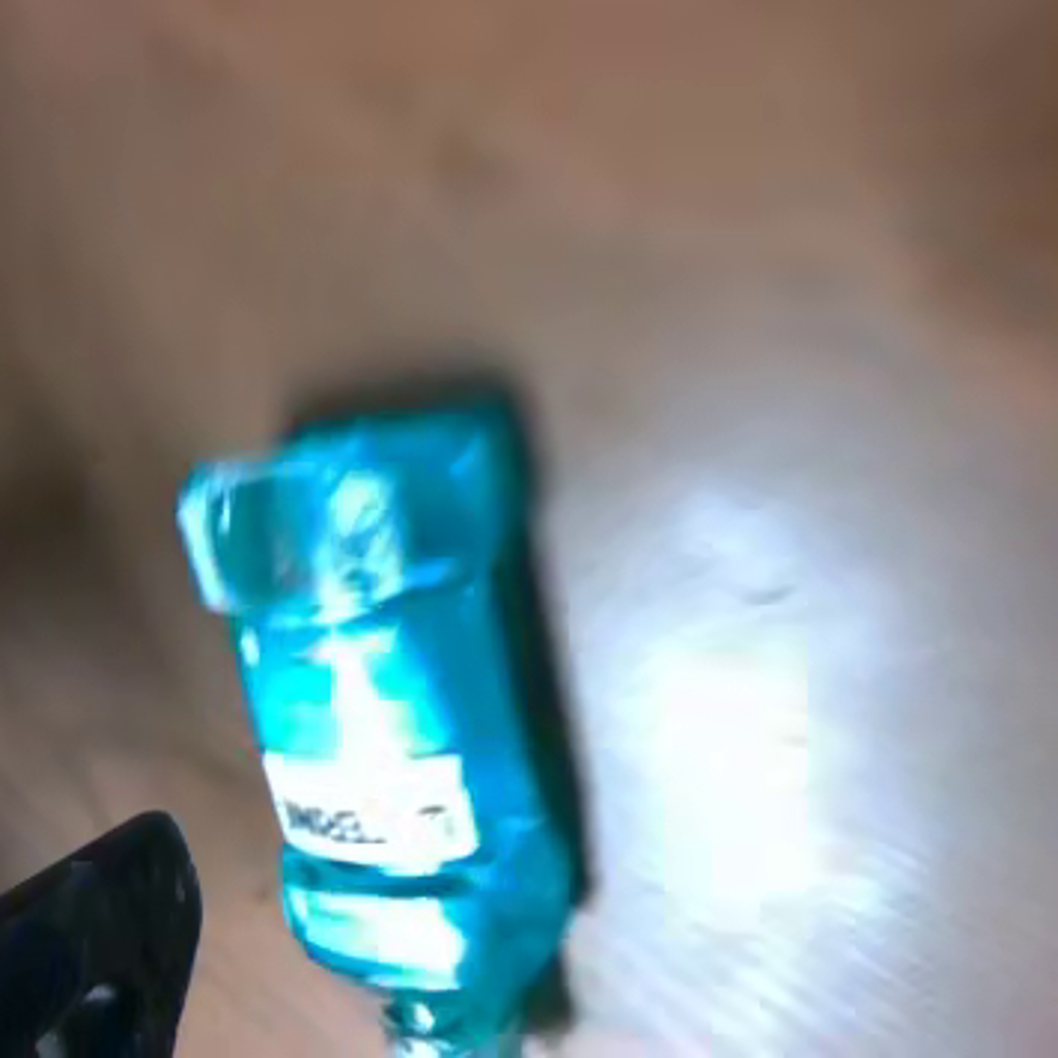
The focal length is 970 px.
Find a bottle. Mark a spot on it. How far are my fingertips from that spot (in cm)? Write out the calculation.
Where the fingertips would meet: pixel (653, 872), depth ≈ 9.5 cm
Bottle: pixel (382, 728), depth ≈ 21.4 cm
Forward = object depth − fingertip depth = 21.4 − 9.5 = 11.9 cm
Right of the fingertips ≈ -6.0 cm
Down from the fingertips ≈ 1.2 cm
Total distance = √(forward² + right² + down²) = √(11.9² + (-6.0)² + 1.2²) = 13.4 cm
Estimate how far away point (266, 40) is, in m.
0.223
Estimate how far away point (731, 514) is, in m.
0.204
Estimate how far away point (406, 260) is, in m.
0.221
